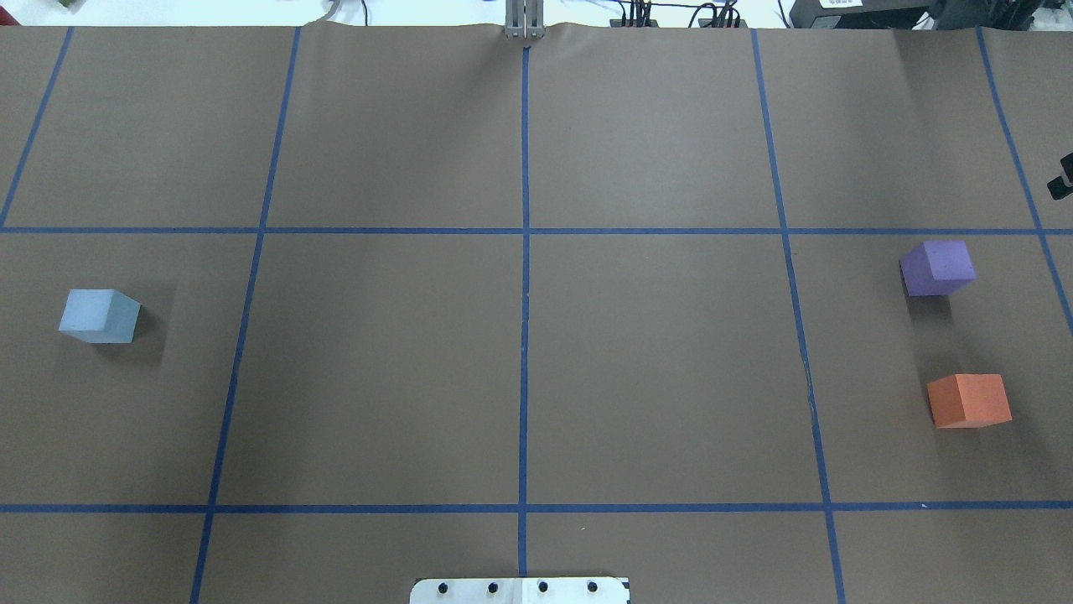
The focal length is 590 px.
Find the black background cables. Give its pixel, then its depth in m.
(640, 10), 1.131 m
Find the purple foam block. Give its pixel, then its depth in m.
(930, 268), 0.820 m
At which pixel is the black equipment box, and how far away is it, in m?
(996, 14), 1.148 m
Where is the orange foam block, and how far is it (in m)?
(956, 401), 0.761 m
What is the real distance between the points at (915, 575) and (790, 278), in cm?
41.4
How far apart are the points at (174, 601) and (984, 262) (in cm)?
120.8
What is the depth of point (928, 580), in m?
0.73
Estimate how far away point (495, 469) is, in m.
0.78
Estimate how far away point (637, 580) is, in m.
0.73
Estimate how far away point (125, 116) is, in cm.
96.9
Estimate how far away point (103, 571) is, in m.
0.73
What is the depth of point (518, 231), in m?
0.90
